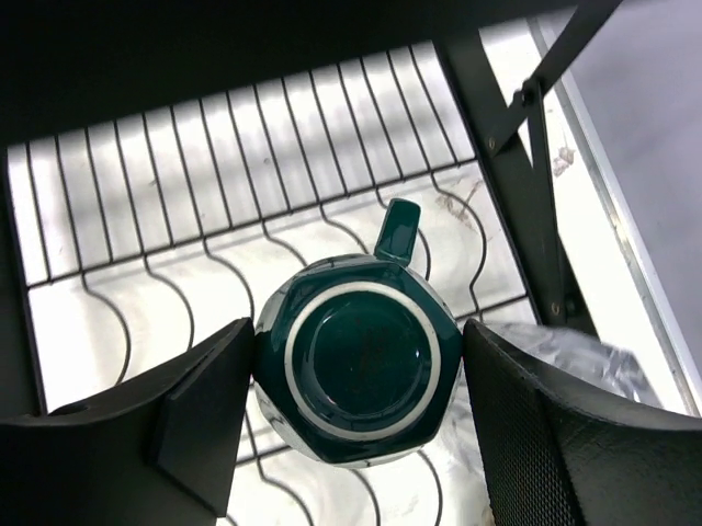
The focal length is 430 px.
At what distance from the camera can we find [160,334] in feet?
0.797

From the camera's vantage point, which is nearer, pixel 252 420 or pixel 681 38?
pixel 252 420

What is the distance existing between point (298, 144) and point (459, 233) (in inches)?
4.48

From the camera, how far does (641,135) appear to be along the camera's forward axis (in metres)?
0.307

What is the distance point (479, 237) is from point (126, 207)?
212 mm

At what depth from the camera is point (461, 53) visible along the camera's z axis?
25.9 cm

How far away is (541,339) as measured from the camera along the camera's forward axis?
16.0cm

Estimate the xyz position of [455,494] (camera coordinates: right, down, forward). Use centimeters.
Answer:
(5.3, 12.4, 23.6)

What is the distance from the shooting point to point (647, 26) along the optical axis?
0.929 feet

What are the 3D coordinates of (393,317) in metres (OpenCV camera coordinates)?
(0.010, 0.014, 0.126)

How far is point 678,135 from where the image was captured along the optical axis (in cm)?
28.5

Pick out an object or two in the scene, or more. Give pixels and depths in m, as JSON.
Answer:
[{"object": "dark teal cup", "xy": [357, 372], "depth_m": 0.124}]

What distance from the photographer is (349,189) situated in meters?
0.265

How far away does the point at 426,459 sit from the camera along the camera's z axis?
0.239m

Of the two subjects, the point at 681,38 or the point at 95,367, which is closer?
the point at 95,367

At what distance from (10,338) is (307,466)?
16.7 cm

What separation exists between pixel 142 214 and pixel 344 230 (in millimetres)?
121

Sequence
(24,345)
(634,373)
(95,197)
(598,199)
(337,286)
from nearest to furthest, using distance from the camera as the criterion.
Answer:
(337,286) → (634,373) → (24,345) → (95,197) → (598,199)
